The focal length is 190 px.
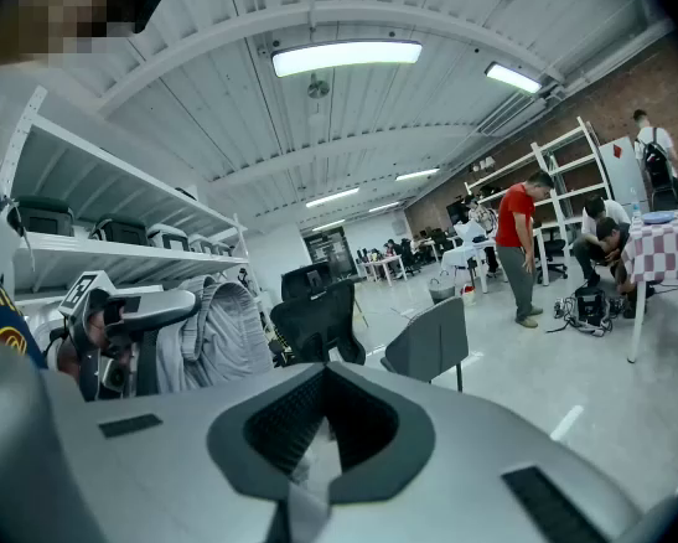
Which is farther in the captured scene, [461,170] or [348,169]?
[461,170]

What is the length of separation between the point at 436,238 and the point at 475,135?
10.448ft

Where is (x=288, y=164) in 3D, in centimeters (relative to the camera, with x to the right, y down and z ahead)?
(-79.6, -172.6, 269.7)

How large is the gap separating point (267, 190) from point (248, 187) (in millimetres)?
473

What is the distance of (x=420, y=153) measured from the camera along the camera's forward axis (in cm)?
397.3

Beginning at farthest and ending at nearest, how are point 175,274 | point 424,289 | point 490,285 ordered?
point 424,289 > point 490,285 > point 175,274

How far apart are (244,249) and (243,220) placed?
2.982 metres

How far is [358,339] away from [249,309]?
2.680 m

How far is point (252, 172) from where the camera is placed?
261.9 cm

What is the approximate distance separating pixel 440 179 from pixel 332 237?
3.910 metres

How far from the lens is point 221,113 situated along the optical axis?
1413mm

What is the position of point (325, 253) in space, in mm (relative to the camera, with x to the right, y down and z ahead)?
(-419, -557, 5739)

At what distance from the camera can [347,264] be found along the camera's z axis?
19.012 ft

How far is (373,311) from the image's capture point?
11.946 ft

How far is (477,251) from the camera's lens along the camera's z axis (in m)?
2.509

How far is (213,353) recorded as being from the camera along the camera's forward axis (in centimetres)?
15.8

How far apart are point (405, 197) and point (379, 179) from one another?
121.5 centimetres

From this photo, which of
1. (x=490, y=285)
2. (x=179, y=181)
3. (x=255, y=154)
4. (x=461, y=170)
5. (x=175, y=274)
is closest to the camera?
(x=175, y=274)

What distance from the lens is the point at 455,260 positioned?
3.128m

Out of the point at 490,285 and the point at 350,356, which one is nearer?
the point at 350,356

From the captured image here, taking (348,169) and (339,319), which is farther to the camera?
(348,169)

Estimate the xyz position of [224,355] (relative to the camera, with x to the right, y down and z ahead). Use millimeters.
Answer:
(-117, 88, 165)

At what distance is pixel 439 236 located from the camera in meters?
5.643
